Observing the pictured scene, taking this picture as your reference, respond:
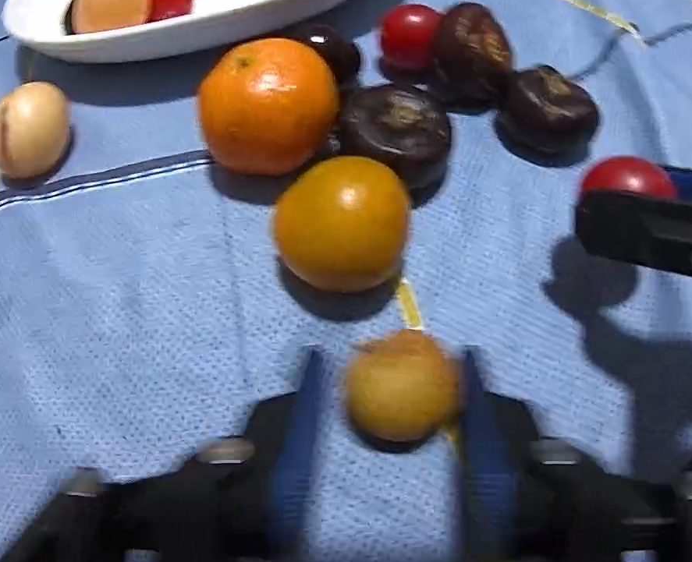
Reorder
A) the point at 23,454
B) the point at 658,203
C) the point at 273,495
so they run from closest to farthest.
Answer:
the point at 273,495 < the point at 658,203 < the point at 23,454

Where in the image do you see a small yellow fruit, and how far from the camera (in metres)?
[402, 385], 0.106 metres

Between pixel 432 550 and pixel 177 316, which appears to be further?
pixel 177 316

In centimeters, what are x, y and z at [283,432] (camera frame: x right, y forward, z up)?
(-1.2, 8.9, -2.9)

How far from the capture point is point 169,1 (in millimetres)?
183

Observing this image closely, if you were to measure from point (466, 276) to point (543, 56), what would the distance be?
5.31 inches

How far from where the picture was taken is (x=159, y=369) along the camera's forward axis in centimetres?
13.1

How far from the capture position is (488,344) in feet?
0.439

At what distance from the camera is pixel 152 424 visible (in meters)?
0.124

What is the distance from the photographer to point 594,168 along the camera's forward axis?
0.396 ft

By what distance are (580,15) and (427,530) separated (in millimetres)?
255

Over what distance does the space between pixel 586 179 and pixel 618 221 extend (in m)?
0.023

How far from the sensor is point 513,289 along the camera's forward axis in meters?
0.142

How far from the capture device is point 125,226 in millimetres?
156

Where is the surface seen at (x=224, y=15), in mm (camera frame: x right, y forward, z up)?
(-49, 161, 101)

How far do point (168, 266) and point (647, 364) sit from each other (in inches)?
6.08

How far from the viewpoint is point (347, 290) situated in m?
0.129

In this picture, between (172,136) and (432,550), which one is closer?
(432,550)
